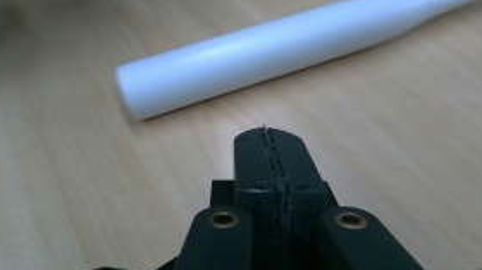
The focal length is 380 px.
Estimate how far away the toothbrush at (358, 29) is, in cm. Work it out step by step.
Actual size ~ 2.2 cm
Endpoints: (349, 1), (364, 47)
Size in pixels = sqrt((364 - 349)**2 + (47 - 1)**2) = 48 px
Distance from the camera = focal length * actual size / size in pixels = 380 * 2.2 / 48 = 17.4 cm
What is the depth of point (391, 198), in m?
0.140
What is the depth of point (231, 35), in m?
0.169
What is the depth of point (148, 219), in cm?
14.5
